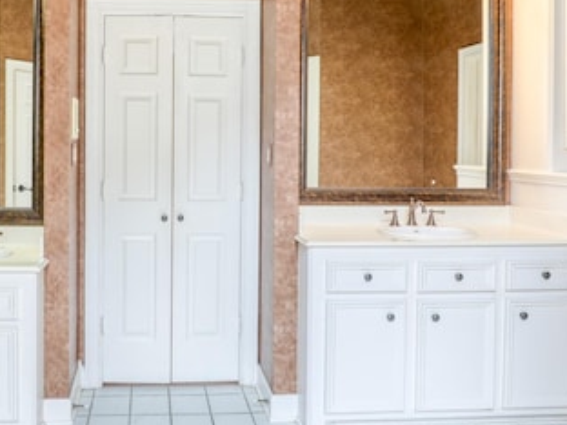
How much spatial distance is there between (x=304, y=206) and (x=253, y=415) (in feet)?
3.62

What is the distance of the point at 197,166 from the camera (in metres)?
3.75

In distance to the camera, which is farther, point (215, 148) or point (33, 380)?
point (215, 148)

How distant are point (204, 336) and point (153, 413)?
57 cm

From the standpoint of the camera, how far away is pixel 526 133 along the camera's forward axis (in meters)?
3.86

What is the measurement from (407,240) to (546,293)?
68 cm

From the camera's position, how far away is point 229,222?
3824mm

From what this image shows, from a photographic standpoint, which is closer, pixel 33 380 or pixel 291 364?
pixel 33 380

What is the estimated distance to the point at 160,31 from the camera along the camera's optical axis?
363 cm

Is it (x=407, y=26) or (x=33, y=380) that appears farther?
(x=407, y=26)

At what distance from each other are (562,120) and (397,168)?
83cm

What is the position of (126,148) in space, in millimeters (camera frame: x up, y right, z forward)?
(356, -871, 3669)

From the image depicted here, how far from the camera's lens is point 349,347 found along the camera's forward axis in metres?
3.24

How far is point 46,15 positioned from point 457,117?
2264 millimetres

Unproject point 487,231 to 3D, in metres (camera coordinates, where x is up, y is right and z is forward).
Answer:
(-0.09, 1.04, 3.79)

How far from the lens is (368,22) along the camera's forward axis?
3746mm

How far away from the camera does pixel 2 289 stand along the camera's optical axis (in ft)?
9.25

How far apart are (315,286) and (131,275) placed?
3.71 ft

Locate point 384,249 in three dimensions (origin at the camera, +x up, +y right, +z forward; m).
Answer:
(-0.16, 0.44, 3.23)

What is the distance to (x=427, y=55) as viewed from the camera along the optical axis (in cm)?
383

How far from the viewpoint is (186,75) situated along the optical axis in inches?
145
